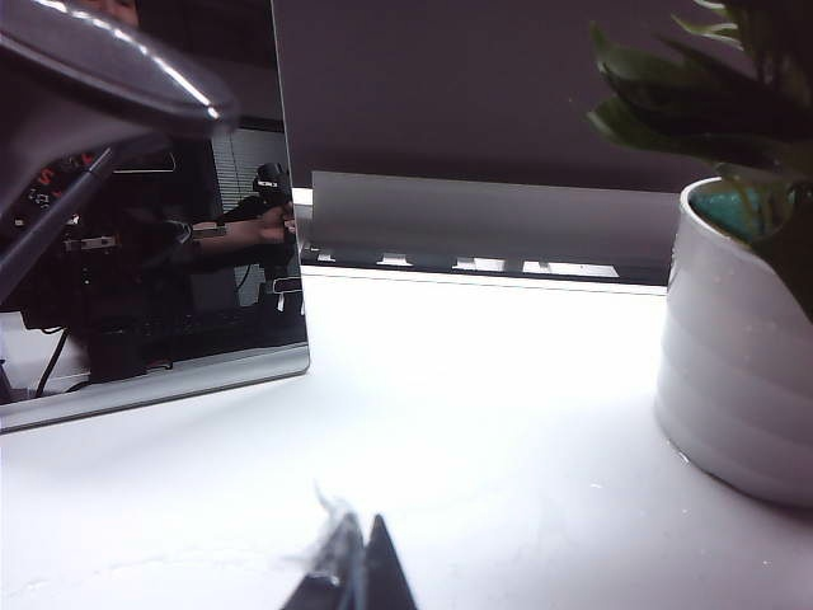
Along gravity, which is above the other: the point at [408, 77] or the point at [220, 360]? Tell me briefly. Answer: The point at [408, 77] is higher.
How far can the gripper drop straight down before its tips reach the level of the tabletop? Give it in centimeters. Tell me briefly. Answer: The tips are 14.7 centimeters up.
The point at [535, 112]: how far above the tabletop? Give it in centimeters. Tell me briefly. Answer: Its height is 12.3 centimeters.
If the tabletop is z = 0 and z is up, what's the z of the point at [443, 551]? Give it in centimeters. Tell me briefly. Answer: It's 0.0 centimeters up.
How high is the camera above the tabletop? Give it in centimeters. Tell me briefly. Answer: It's 22.7 centimeters up.
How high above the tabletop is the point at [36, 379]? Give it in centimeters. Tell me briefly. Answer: It's 2.9 centimeters up.
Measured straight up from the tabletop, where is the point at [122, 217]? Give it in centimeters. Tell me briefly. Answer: Its height is 11.8 centimeters.
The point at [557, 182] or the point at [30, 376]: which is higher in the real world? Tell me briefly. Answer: The point at [557, 182] is higher.
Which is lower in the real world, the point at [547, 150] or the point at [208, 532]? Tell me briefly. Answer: The point at [208, 532] is lower.
